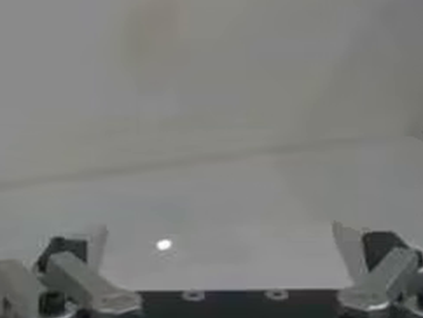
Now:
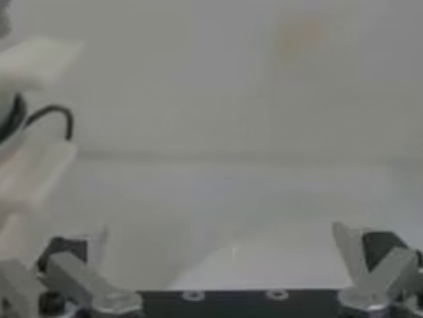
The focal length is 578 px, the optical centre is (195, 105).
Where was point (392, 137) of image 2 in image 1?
[271, 122]
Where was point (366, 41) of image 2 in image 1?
[224, 21]
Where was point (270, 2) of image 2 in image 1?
out of view
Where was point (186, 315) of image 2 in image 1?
on the gripper
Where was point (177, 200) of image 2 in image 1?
[28, 231]
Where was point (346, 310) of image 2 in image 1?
on the gripper
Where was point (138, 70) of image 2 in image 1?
out of view
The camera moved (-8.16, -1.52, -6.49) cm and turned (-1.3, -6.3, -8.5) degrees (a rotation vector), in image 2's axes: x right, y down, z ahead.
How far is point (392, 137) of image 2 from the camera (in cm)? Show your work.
Same point in image 1: (271, 122)
Lens distortion: small
Corrected for the turn = (271, 122) rotated by (1.3, 6.3, 8.5) degrees = (334, 125)
Shift in x = 334 − 392 = -58 px
Pixels from centre = 334 − 195 = 139 px
Depth = (focal length × move right − pixels from centre × move ahead) / shift = (578 × (-8.16) − 139 × (-6.49)) / (-58) = (-4716.48 − (-902.11)) / (-58) = -3814.37 / (-58) = 65.8 cm
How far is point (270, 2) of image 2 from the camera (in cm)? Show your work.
Same point in image 1: out of view, so can't triangulate
Depth by eye ≈ 60.5 cm
